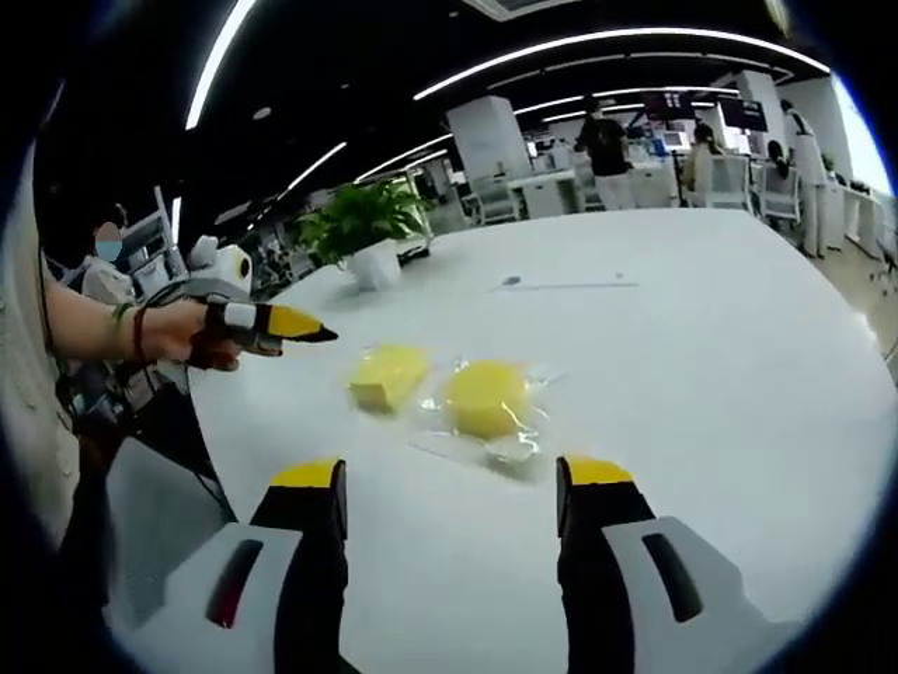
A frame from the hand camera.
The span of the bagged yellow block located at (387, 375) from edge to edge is 11 cm.
